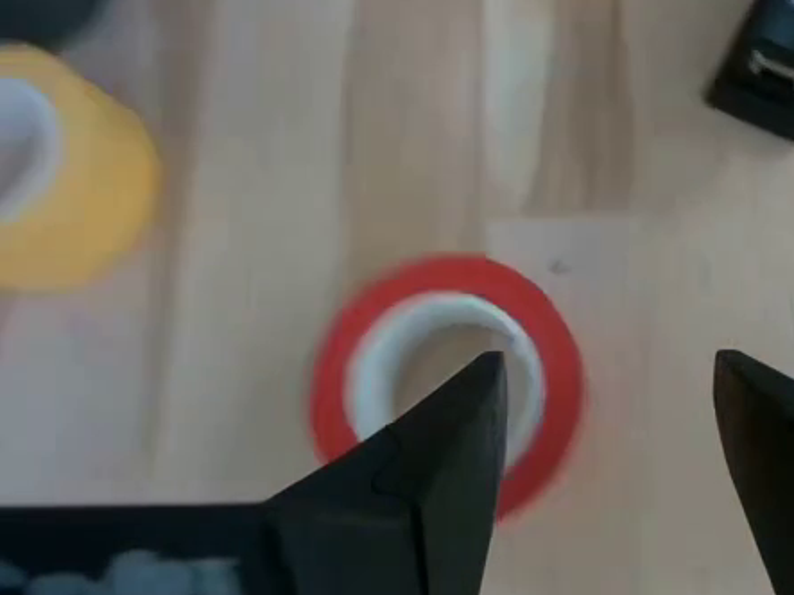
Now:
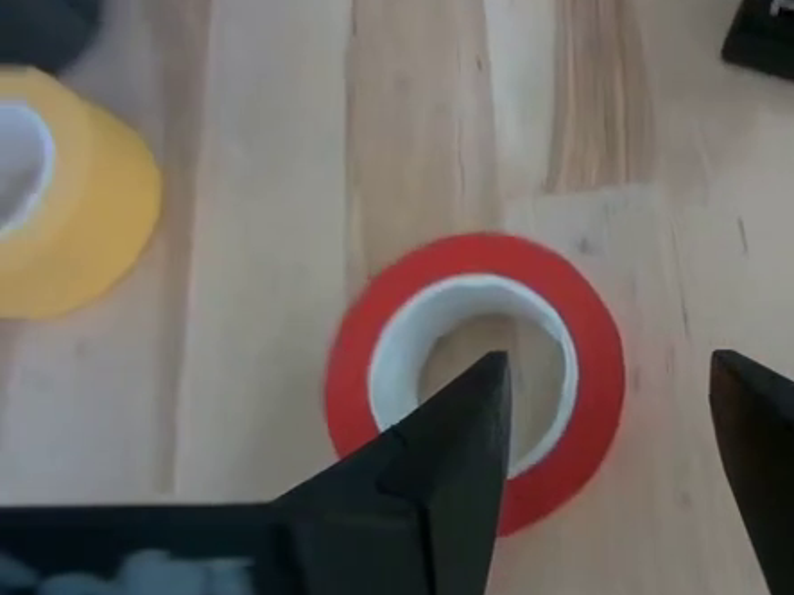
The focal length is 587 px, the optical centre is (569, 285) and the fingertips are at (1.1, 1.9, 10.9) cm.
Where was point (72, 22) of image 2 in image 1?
[74, 0]
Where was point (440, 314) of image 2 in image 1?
[416, 327]
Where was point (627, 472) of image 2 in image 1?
[587, 480]
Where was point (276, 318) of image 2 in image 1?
[262, 317]
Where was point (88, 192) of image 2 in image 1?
[87, 176]
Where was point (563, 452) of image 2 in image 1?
[529, 459]
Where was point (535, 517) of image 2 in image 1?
[500, 517]
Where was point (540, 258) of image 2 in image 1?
[511, 281]
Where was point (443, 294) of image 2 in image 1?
[420, 309]
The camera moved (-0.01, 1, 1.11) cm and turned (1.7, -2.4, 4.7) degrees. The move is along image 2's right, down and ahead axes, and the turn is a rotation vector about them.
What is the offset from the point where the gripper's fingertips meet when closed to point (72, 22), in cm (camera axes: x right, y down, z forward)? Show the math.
Same point in image 1: (74, 0)
Lens distortion: small
With the camera's turn undone = (74, 0) rotated by (-1.7, 2.4, -4.7) degrees = (101, 69)
Disparity in y = 69 - 22 = 47 px
Pixels from centre = 69 - 285 = -216 px
Depth = (focal length * move down - pixels from centre * move ahead) / disparity = (587 * 1 - (-216) * 1.11) / 47 = (587 - (-239.76)) / 47 = 826.76 / 47 = 17.6 cm
Right of the camera ~ -15.1 cm
Down from the camera ~ -8.0 cm
From the fingertips = (right, down, depth) - fingertips = (-15.1, -8.0, 17.6) - (1.1, 1.9, 10.9) = (-16.2, -9.9, 6.7) cm
Is that point where the fingertips would close? no
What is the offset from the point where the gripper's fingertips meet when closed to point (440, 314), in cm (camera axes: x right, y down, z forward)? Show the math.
Same point in image 1: (416, 327)
Lens distortion: small
With the camera's turn undone = (416, 327) rotated by (-1.7, 2.4, -4.7) degrees = (446, 355)
Disparity in y = 355 - 314 = 41 px
Pixels from centre = 355 - 285 = 70 px
Depth = (focal length * move down - pixels from centre * move ahead) / disparity = (587 * 1 - 70 * 1.11) / 41 = (587 - 77.7) / 41 = 509.3 / 41 = 12.4 cm
Right of the camera = (x - centre x) * depth / focal length = (440 - 569) * 12.4 / 587 = -2.7 cm
Down from the camera = (y - centre y) * depth / focal length = (314 - 285) * 12.4 / 587 = 0.6 cm
From the fingertips = (right, down, depth) - fingertips = (-2.7, 0.6, 12.4) - (1.1, 1.9, 10.9) = (-3.8, -1.3, 1.5) cm
Is that point where the fingertips would close? no
